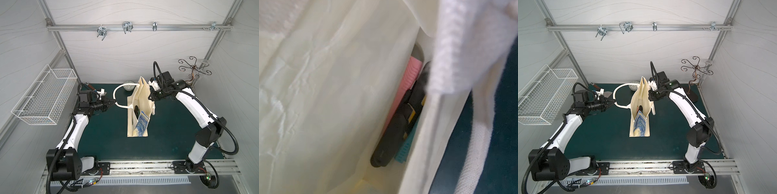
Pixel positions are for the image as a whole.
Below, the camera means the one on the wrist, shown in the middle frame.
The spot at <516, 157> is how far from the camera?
It's roughly 28.8 centimeters from the lens.
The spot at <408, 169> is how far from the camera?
It's roughly 8.4 centimeters from the lens.
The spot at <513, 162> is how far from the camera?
It's roughly 28.9 centimeters from the lens.
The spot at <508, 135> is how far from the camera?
It's roughly 29.4 centimeters from the lens.
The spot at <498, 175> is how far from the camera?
It's roughly 29.4 centimeters from the lens.
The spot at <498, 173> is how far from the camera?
It's roughly 29.4 centimeters from the lens.
